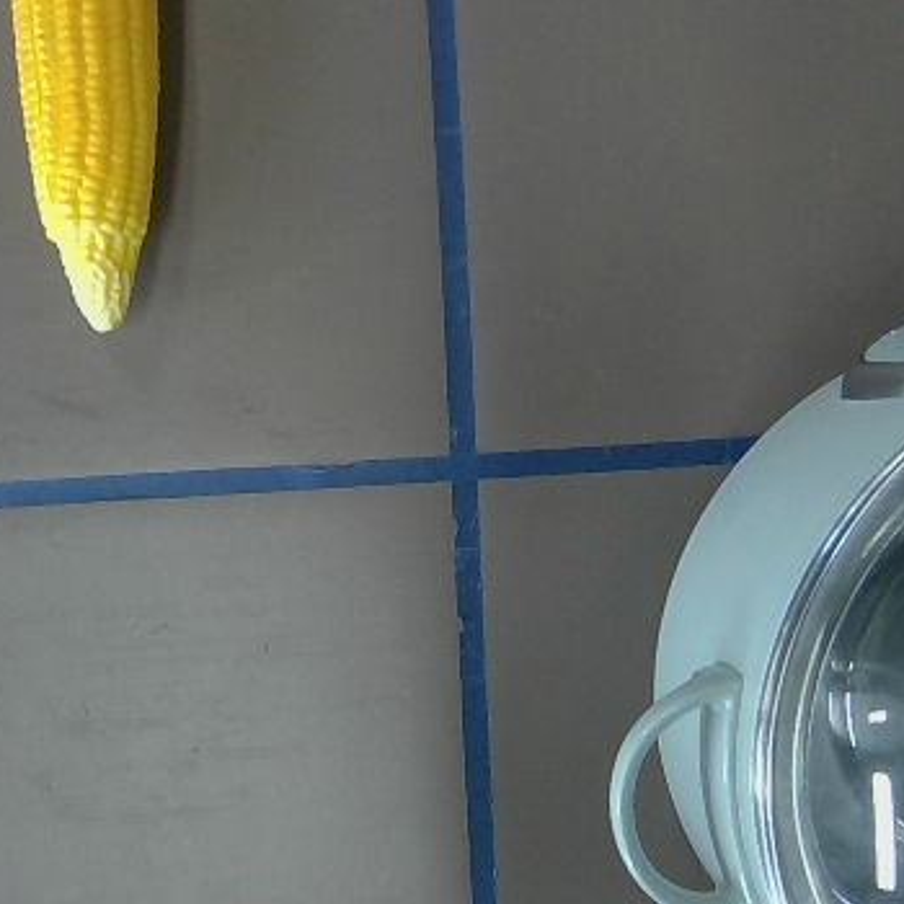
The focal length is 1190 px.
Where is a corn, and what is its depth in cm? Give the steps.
Position in the image: (94, 114)
Edge pixels: (27, 146), (158, 139)
Size in the image = √((158 − 27)² + (146 − 139)²) = 131 px
True size ≈ 4.4 cm
Depth = focal length × true size / size in the image = 1190 × 4.4 / 131 = 40.0 cm
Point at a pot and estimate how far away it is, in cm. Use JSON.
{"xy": [721, 703], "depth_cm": 33.4}
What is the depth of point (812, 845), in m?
0.331
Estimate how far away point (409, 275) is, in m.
0.437
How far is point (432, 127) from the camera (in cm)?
43.1
